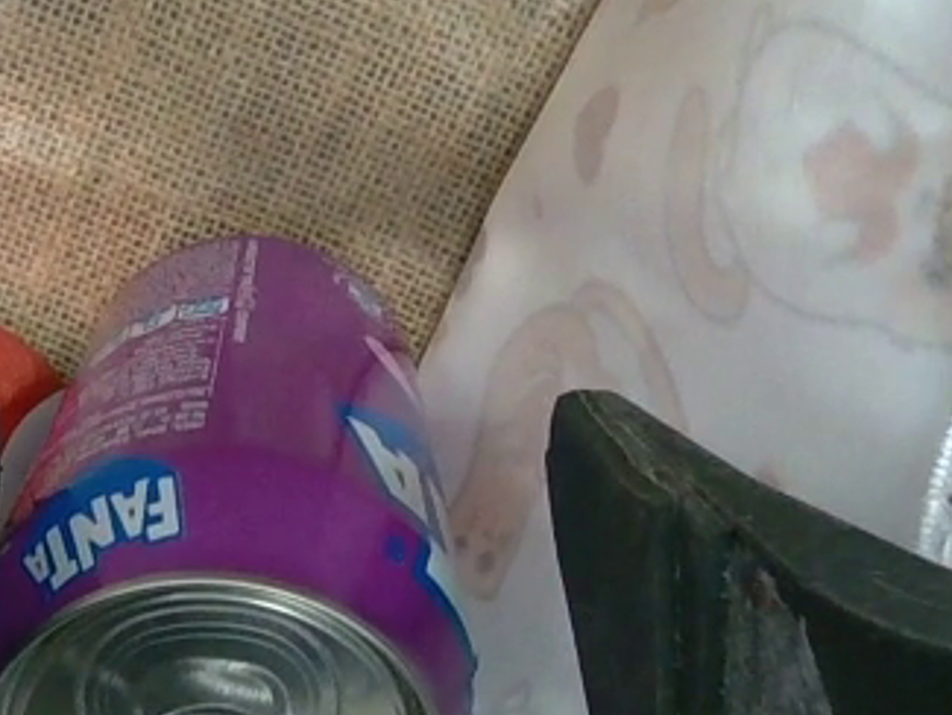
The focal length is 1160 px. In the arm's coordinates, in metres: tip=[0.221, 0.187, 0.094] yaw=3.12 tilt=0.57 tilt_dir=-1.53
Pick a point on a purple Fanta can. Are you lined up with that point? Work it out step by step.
Purple Fanta can: pixel (221, 669)
Where the gripper would land: (273, 413)
Gap right in the picture: about -0.004 m
Gap up in the picture: about -0.015 m
Picture right, in the arm's axes = (cos(yaw), sin(yaw)) = (cos(3.12), sin(3.12)) = (-1.000, 0.022)
Picture up, in the arm's axes = (-sin(yaw), cos(yaw)) = (-0.022, -1.000)
Move = gap right * picture right + gap up * picture up = -0.004 * (-1.000, 0.022) + (-0.015) * (-0.022, -1.000) = (0.004, 0.015) m
Goal = tip + move = (0.221, 0.187) + (0.004, 0.015) = (0.225, 0.202) m
Distance to move = sqrt(0.004^2 + 0.015^2) = 0.016 m
Lined up (within 0.02 m)? 0.016 < 0.02, so yes
